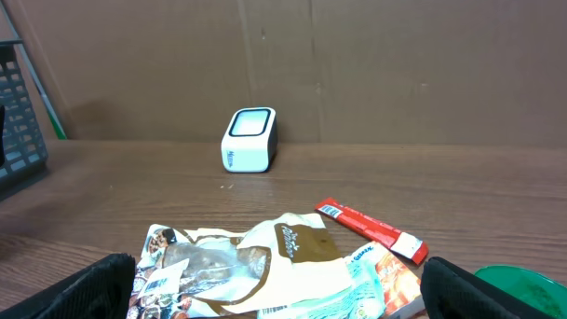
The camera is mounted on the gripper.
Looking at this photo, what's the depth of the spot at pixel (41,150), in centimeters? 65.2 cm
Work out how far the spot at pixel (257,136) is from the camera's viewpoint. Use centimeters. 55.8 cm
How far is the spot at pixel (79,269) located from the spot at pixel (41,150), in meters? 0.418 m
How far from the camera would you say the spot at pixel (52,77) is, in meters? 0.883 m
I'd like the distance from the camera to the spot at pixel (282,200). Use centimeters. 47.4 cm
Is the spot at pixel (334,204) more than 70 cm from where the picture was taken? no
